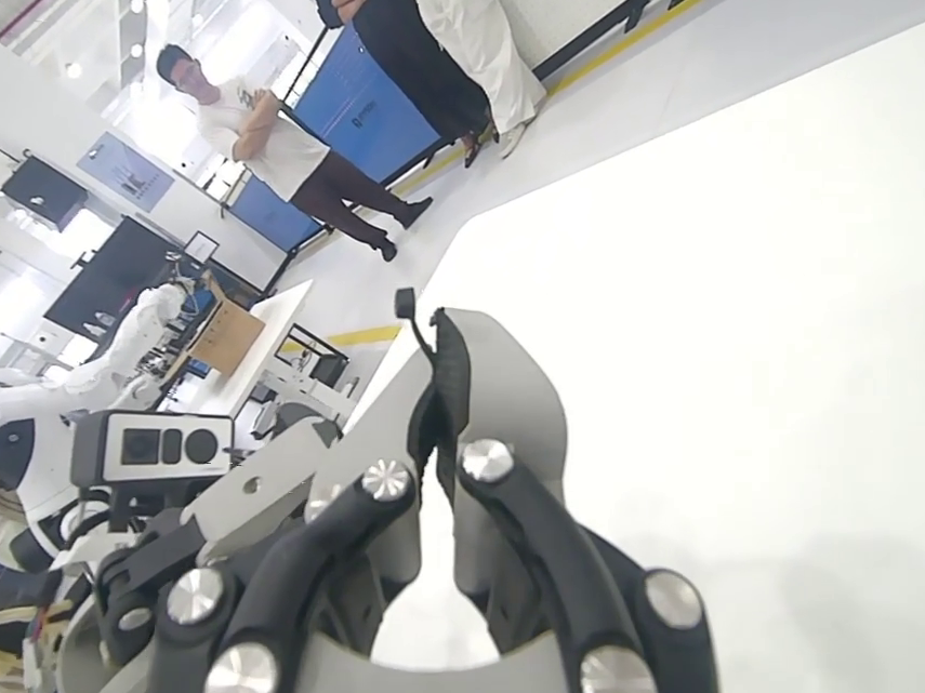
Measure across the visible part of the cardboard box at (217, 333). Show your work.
True size ≈ 22.1 cm
Edge pixels: (199, 360), (237, 305)
Size in pixels = √((237 - 199)² + (360 - 305)²) = 67 px
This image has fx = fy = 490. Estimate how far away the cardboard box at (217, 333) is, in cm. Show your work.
Distance from the camera = focal length · true size / size in pixels = 490 · 22.1 / 67 = 161.6 cm
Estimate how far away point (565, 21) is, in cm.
231.9
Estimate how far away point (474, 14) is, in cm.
217.0
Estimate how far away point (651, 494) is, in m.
0.274
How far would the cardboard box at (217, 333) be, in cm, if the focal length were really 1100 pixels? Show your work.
Distance from the camera = focal length · true size / size in pixels = 1100 · 22.1 / 67 = 362.8 cm
